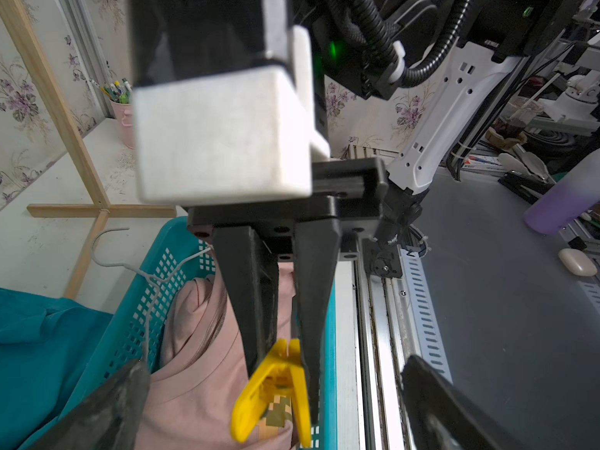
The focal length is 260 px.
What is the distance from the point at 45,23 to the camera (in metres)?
0.523

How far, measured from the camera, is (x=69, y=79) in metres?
0.607

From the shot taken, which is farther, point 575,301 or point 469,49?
point 575,301

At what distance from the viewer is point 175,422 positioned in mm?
277

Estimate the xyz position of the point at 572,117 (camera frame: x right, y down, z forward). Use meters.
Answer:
(0.991, -0.371, 1.049)

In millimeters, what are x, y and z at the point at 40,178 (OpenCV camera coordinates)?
(-576, -97, 523)

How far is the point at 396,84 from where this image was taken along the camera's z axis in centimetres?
17.6

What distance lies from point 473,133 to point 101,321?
615mm

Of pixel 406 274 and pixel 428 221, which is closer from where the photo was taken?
pixel 406 274

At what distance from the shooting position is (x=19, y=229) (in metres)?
0.440

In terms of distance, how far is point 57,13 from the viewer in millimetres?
546

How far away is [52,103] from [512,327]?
32.13 inches

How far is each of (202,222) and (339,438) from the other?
0.366m

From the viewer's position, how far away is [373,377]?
0.405 metres

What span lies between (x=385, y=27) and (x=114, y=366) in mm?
381

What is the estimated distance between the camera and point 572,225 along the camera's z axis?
69.4 cm

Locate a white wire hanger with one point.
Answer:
(151,278)

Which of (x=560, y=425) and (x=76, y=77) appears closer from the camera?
(x=560, y=425)
